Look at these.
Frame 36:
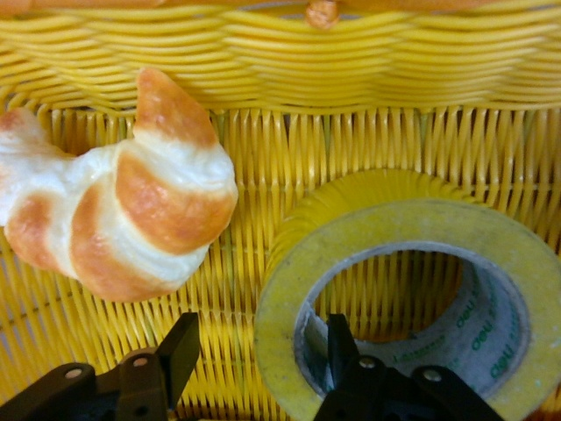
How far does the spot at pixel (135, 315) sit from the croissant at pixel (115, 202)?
Going straight from the croissant at pixel (115, 202) to the spot at pixel (135, 315) covers 9.2 cm.
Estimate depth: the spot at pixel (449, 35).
The distance from the camera to the spot at pixel (449, 35) comes out to 9.7 cm.
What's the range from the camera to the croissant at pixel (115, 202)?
In this image, the depth of the croissant at pixel (115, 202) is roughly 11.6 cm.
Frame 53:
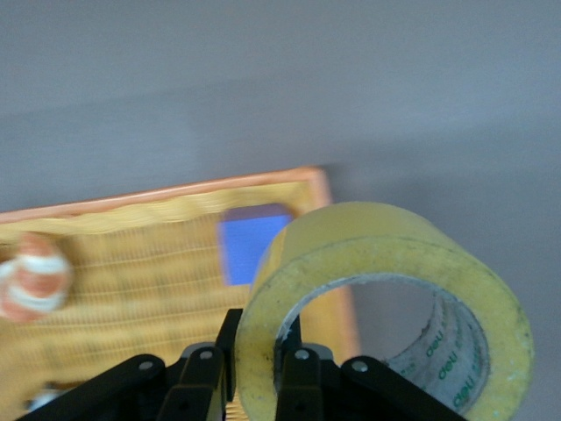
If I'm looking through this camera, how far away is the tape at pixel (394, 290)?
The tape at pixel (394, 290) sits 38.3 cm from the camera.
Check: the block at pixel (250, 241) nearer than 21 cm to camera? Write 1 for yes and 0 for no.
0
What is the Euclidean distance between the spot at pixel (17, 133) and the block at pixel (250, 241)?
From the spot at pixel (17, 133) to the block at pixel (250, 241) it is 26.7 cm.
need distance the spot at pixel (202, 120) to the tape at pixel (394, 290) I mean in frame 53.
The distance from the spot at pixel (202, 120) to the tape at pixel (394, 290) is 27.9 cm.
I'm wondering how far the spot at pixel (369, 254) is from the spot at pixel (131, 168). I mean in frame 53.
In the real scene, the spot at pixel (131, 168) and the spot at pixel (369, 254) are separated by 30.7 cm, point to point.
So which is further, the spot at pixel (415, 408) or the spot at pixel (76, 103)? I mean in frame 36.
Seen from the camera, of the spot at pixel (415, 408) and the spot at pixel (76, 103) the further one is the spot at pixel (76, 103).
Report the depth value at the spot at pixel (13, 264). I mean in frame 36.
The camera sees the spot at pixel (13, 264) at a depth of 15.3 cm.
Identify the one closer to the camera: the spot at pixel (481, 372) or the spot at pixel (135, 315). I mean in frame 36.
In the depth comparison of the spot at pixel (481, 372) and the spot at pixel (135, 315), the closer one is the spot at pixel (481, 372).
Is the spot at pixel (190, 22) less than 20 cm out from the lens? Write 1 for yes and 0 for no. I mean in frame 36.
1
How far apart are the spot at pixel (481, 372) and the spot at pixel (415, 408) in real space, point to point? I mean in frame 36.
Going straight from the spot at pixel (481, 372) to the spot at pixel (415, 408) covers 5.4 cm.
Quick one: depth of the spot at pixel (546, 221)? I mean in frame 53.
The distance from the camera to the spot at pixel (546, 221) comes out to 37.6 cm.
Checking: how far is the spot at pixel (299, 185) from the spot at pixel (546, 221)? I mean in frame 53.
As the crow flies, the spot at pixel (299, 185) to the spot at pixel (546, 221) is 29.0 cm.
